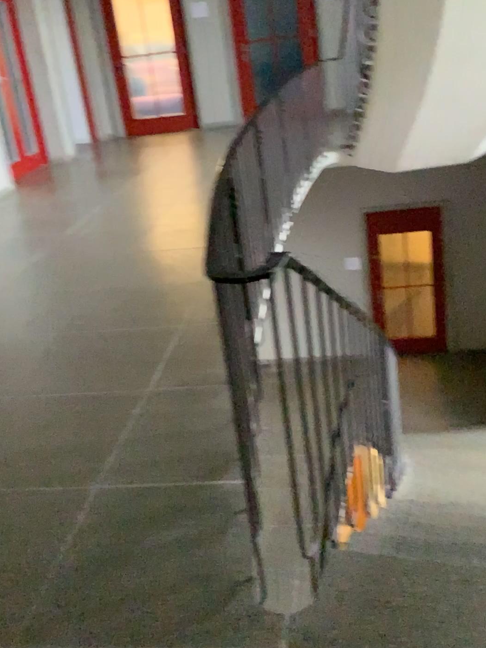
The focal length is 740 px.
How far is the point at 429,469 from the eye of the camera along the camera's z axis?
444cm

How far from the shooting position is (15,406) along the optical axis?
123 inches

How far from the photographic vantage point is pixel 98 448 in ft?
8.96

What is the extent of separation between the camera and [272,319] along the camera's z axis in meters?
2.29

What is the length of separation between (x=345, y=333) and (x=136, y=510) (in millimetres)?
1088

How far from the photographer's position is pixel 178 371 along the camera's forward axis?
321 centimetres

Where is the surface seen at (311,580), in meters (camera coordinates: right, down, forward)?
(0.18, 0.66, 1.97)

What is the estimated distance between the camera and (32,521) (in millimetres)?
2376

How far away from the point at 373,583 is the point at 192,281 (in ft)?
8.48

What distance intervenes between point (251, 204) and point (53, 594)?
8.27 ft

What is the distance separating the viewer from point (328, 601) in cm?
191

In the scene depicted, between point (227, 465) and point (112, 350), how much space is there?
119cm

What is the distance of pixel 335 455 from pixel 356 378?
404 millimetres

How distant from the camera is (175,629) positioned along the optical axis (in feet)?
6.22

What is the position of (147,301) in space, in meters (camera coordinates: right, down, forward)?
(-0.52, -0.12, 4.05)

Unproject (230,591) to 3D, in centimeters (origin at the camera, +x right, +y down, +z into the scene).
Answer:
(-3, 70, 201)

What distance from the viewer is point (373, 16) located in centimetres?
444
